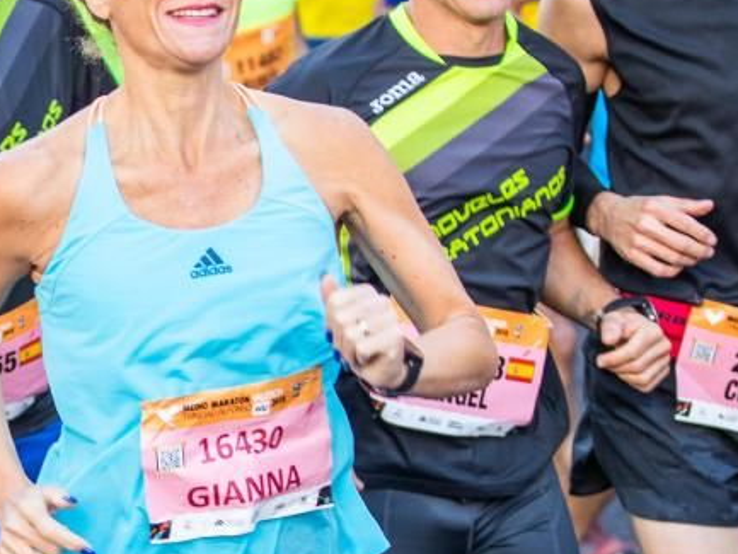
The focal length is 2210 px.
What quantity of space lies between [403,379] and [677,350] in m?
1.31

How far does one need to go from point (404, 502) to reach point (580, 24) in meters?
1.01

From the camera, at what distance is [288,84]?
14.0 ft

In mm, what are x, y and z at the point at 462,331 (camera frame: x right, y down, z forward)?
(139, 82, 3331)

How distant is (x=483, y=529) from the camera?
13.4ft

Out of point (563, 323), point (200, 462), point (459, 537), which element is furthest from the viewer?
point (563, 323)

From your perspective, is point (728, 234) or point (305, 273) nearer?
point (305, 273)

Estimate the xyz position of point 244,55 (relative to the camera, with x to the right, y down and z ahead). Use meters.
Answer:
(-0.34, -0.61, 6.05)

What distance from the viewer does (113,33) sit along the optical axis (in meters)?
3.46

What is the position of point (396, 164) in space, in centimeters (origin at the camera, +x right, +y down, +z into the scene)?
(5, -19, 379)

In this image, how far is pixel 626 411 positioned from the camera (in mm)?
4370

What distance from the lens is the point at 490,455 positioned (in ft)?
13.4

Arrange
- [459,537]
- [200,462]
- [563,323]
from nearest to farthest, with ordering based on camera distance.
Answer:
[200,462]
[459,537]
[563,323]

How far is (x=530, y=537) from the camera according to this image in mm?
4093

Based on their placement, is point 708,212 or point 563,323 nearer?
point 708,212

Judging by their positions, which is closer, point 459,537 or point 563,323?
point 459,537

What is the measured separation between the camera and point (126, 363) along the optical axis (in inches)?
128

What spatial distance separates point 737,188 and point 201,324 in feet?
4.69

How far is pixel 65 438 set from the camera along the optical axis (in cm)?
341

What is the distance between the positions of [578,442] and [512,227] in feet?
1.98

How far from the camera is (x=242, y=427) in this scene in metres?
3.28

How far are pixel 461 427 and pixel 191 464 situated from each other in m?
0.93

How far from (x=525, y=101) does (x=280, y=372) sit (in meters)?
1.10
